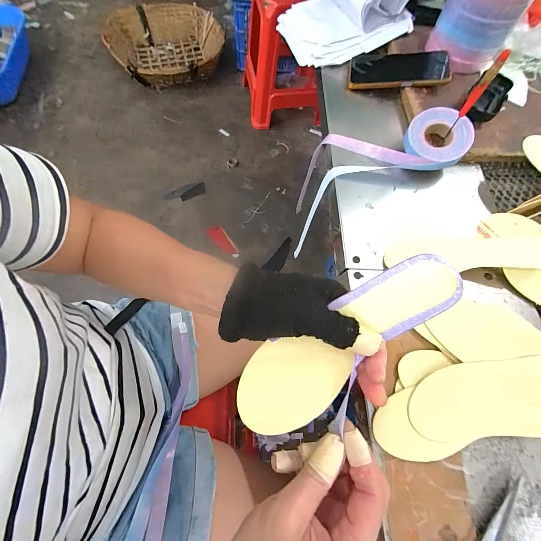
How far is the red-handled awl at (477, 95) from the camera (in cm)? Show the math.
Edge pixels: (509, 49), (444, 138)
True size ≈ 14.8 cm
Apparent size = √((509 - 444)² + (138 - 49)²) = 110 px
Focal length ≈ 260 px
Depth = focal length × true size / apparent size = 260 × 14.8 / 110 = 35.0 cm
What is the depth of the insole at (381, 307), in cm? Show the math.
Edge pixels: (241, 420), (439, 257)
True size ≈ 19.6 cm
Apparent size = √((439 - 241)² + (420 - 257)²) = 256 px
Depth = focal length × true size / apparent size = 260 × 19.6 / 256 = 19.9 cm
